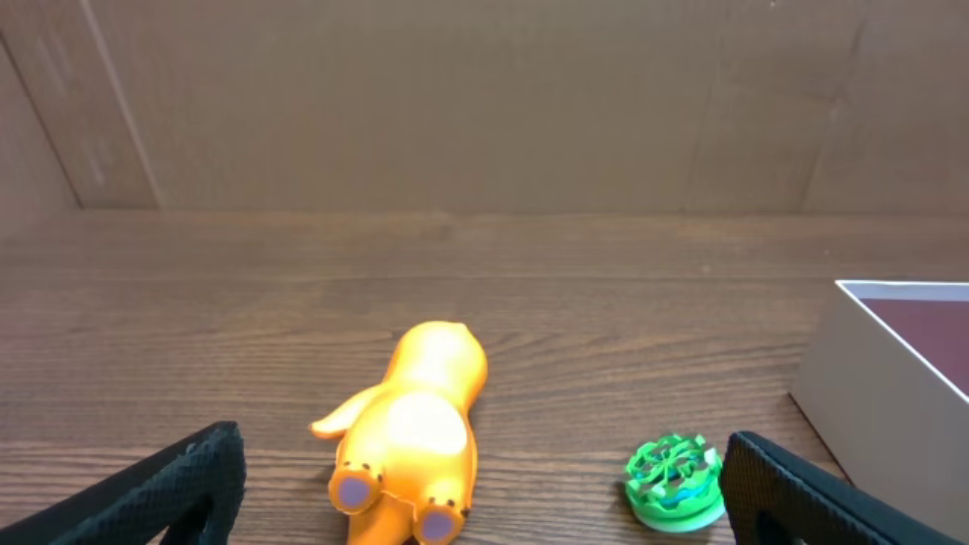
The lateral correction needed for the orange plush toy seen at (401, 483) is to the left.
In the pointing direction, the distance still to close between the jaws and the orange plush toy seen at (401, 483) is 8 cm.
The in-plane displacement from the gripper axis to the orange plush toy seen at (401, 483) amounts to 4 cm to the left and 10 cm down.
